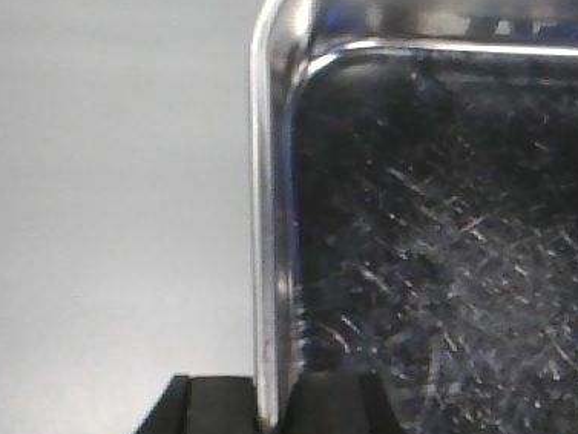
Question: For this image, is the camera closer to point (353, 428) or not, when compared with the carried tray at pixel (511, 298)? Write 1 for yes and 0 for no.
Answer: 1

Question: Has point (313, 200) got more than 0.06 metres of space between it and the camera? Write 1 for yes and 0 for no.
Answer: 1

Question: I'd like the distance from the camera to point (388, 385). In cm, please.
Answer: About 15.8 centimetres

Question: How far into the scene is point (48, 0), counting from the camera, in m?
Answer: About 1.653 metres

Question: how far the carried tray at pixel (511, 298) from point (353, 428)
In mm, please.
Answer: About 74 millimetres

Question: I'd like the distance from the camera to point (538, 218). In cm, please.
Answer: About 16.8 centimetres

